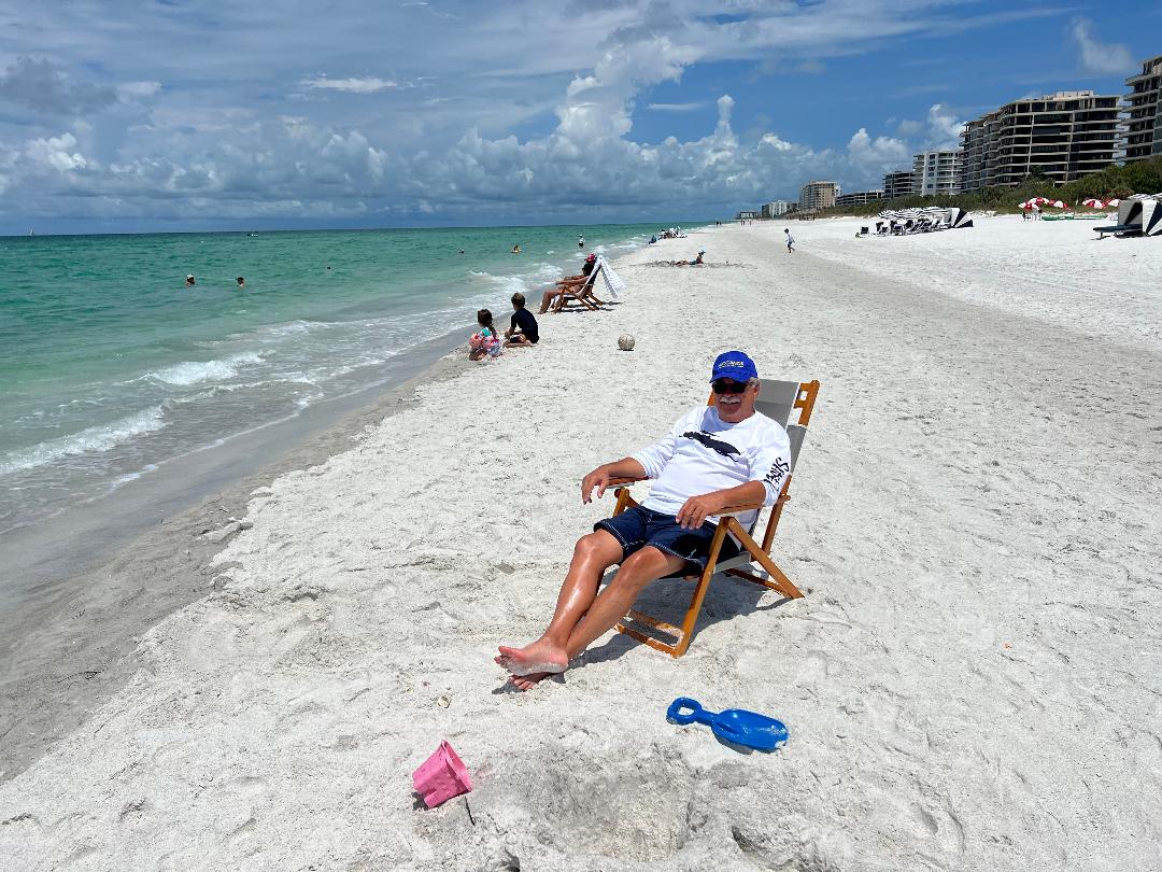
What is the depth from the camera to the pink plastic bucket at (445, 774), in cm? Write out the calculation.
Opposite edges: (417, 796), (462, 760)
True span parallel to the image plane ≈ 19.2 cm
Span in the image = √((462 − 417)² + (796 − 760)²) = 58 px
Focal length ≈ 750 px
Depth = focal length × true span ÷ span in the image = 750 × 19.2 ÷ 58 = 248.3 cm
